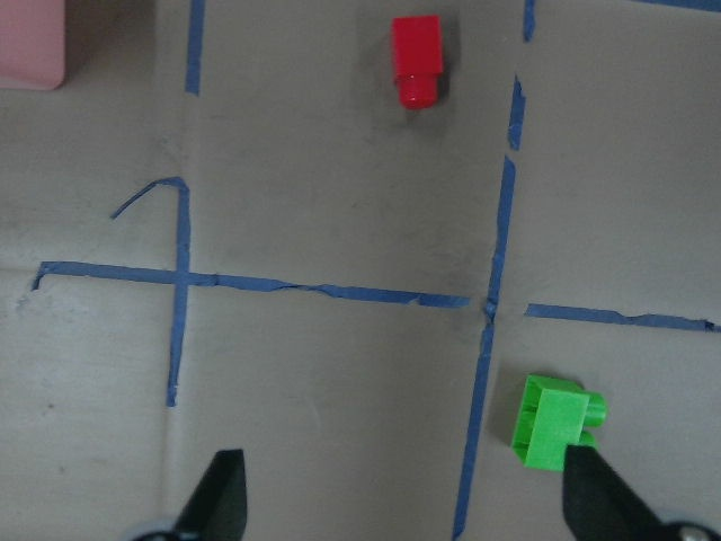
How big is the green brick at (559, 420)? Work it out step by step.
Physical span ≈ 6.9 cm
Edges: (547, 471), (570, 381)
Span in the image = √((570 − 547)² + (471 − 381)²) = 93 px
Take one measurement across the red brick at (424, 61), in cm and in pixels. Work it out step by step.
Physical span ≈ 3.3 cm
Edges: (393, 63), (443, 61)
Span in the image = √((443 − 393)² + (63 − 61)²) = 50 px
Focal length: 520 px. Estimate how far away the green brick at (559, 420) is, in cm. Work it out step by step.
Depth = focal length × physical span ÷ span in the image = 520 × 6.9 ÷ 93 = 38.6 cm
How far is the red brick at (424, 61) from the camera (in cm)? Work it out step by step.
Depth = focal length × physical span ÷ span in the image = 520 × 3.3 ÷ 50 = 34.3 cm
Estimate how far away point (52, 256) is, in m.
0.391
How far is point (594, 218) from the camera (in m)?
0.403
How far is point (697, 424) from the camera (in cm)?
43.1
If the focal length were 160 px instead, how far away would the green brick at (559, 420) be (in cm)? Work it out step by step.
Depth = focal length × physical span ÷ span in the image = 160 × 6.9 ÷ 93 = 11.9 cm
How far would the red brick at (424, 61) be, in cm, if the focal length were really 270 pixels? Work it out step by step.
Depth = focal length × physical span ÷ span in the image = 270 × 3.3 ÷ 50 = 17.8 cm
